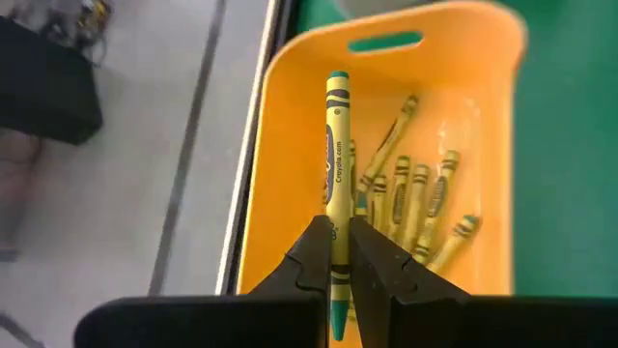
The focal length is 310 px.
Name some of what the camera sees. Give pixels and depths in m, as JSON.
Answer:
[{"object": "orange tray", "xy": [280, 145], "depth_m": 0.213}, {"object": "yellow crayon", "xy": [336, 165], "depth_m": 0.108}]

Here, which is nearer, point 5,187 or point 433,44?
point 433,44

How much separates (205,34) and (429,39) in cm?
173.0

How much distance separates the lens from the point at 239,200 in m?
0.28

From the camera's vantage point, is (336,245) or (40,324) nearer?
(336,245)

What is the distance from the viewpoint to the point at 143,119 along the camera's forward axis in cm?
173.6

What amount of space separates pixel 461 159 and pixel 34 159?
284.8 cm

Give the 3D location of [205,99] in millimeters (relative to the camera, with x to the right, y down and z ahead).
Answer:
(-530, -386, 1551)

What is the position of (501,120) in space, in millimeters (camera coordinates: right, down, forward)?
(105, -31, 171)

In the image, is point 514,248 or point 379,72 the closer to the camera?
point 514,248

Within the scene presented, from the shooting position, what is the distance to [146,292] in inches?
58.13

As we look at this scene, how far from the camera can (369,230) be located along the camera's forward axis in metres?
0.09

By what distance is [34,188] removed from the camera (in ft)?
6.91

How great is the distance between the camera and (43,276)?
6.116ft

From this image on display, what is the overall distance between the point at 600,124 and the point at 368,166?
142 millimetres

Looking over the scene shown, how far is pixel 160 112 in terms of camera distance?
1684 mm

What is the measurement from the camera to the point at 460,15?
0.16 metres

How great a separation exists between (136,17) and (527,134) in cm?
238.3
